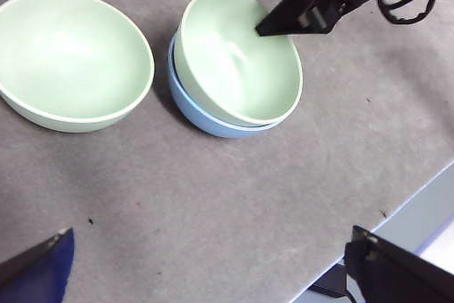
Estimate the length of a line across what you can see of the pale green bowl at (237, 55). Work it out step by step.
Actual size ≈ 13.7 cm
Opposite edges: (185, 10), (288, 113)
Size in the image = √((288 - 185)² + (113 - 10)²) = 146 px
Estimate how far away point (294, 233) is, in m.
0.411
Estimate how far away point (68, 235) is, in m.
0.109
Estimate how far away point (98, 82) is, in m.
0.392
